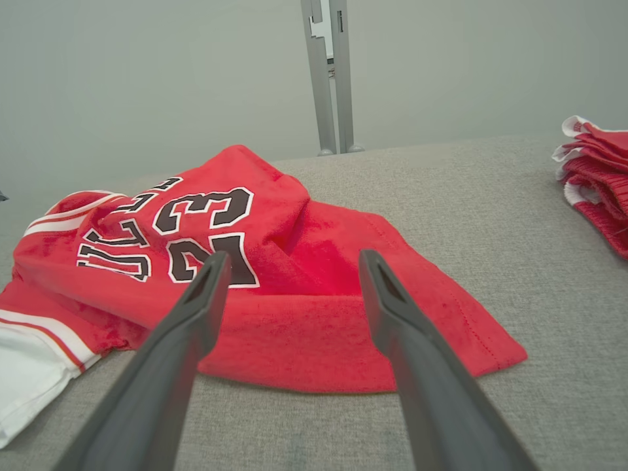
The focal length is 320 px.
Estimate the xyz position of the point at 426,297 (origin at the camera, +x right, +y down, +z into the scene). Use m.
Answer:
(0.065, 0.036, 0.197)

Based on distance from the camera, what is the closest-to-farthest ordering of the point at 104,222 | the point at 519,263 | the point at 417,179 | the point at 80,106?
the point at 519,263 < the point at 104,222 < the point at 417,179 < the point at 80,106

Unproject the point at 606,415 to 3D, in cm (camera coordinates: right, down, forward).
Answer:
(14.2, 8.8, 16.3)

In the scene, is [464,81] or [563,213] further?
[464,81]

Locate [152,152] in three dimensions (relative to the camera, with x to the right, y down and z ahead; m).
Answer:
(-0.407, -0.209, 0.777)

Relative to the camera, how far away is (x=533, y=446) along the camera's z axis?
0.16 metres

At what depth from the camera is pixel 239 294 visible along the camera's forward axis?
228 millimetres

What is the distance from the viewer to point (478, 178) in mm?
336

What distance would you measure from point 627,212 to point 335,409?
0.23 meters

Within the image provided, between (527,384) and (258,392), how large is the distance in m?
0.15

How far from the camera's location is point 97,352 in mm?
205

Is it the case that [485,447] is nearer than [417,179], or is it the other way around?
[485,447]

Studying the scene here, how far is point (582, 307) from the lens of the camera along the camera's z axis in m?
0.21

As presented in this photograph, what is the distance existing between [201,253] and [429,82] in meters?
0.61

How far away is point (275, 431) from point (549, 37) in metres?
0.77

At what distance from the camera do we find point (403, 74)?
655 millimetres

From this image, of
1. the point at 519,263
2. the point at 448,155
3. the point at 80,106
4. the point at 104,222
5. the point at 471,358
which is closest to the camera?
the point at 471,358

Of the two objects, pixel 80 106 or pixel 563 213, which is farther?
pixel 80 106

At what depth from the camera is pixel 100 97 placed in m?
0.69

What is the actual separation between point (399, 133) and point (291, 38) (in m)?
0.30

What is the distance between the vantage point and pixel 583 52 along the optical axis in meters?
0.61

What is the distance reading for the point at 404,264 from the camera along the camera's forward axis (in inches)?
8.70

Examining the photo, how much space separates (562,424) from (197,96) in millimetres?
763
